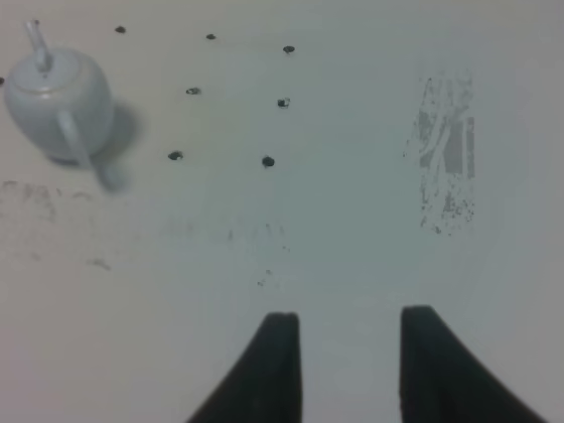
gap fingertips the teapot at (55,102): 36 cm
